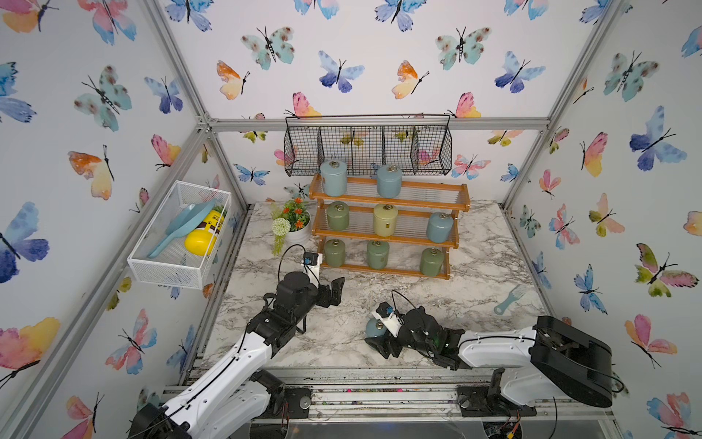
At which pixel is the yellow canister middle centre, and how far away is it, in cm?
(385, 214), 88.1 cm
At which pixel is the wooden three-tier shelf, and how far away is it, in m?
(412, 233), 0.969 m
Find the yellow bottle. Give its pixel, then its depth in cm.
(201, 241), 70.8 cm
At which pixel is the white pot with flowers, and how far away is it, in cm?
(293, 228), 101.1 cm
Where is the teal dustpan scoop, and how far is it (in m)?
(187, 220), 0.687 m
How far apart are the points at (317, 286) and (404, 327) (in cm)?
25.8
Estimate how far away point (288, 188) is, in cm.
120.8
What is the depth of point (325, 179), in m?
0.817
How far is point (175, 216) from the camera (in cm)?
78.9
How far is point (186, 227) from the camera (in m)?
0.688
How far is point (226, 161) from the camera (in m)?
1.068
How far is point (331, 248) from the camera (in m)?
0.983
